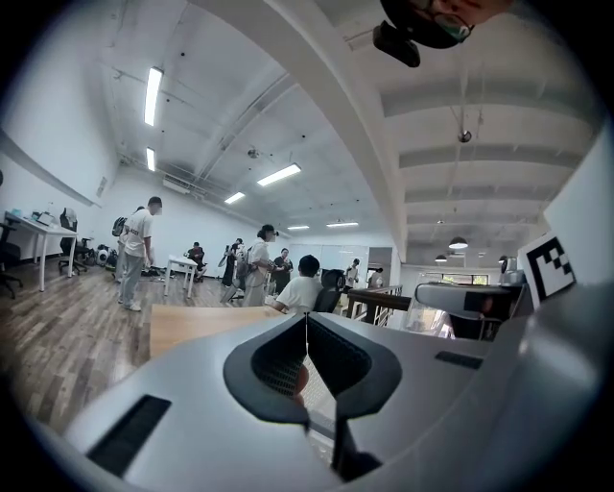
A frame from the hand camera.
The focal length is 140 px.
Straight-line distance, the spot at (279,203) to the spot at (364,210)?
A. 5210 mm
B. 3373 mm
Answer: B
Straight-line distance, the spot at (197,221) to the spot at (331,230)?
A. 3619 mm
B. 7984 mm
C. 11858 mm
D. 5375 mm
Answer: D
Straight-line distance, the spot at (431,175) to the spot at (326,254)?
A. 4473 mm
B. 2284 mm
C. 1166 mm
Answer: A
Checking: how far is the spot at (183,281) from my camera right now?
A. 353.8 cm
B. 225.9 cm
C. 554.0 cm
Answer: A
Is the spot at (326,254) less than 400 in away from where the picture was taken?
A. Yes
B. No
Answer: A
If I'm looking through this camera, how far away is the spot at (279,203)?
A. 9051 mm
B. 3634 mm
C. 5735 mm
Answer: C
